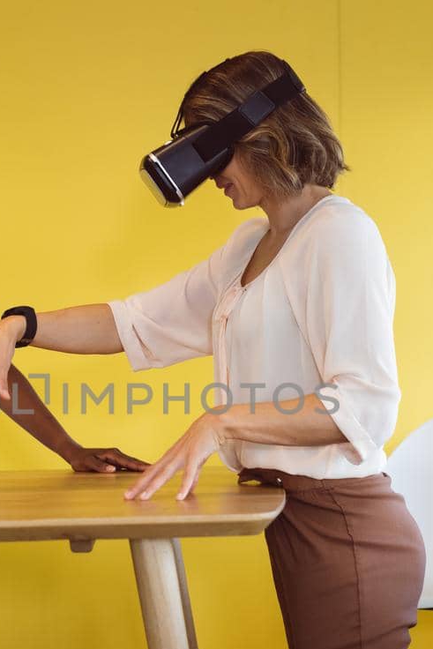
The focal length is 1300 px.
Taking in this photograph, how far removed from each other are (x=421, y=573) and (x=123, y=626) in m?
1.29

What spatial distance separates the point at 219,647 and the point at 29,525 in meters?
1.62

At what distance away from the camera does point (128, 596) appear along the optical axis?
3114 mm

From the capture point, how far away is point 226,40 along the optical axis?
3135mm

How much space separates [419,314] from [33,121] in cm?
103

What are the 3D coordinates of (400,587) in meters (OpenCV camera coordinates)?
(0.28, 0.40, 1.95)

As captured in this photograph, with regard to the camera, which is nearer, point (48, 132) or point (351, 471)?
point (351, 471)

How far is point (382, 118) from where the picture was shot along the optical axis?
3129 millimetres

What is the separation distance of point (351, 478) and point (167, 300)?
547mm

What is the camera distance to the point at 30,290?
3111mm

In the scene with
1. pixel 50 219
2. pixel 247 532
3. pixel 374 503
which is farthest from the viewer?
pixel 50 219

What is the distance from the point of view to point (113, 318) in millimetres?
2344

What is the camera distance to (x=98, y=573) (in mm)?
3114

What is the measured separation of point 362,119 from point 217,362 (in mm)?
1223

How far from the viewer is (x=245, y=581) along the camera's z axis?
10.2 feet

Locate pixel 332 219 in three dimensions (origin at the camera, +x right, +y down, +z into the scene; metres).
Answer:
(0.17, -0.15, 1.93)

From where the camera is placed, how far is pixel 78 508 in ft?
5.69

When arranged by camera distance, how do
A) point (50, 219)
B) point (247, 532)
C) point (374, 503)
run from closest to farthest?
point (247, 532), point (374, 503), point (50, 219)

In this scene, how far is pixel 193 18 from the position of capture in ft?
10.3

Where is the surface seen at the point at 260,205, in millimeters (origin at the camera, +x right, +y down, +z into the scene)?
(70, -189, 2098)

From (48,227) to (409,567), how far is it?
4.84 feet

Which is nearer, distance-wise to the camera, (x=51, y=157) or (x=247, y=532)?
(x=247, y=532)

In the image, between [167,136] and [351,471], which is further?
[167,136]
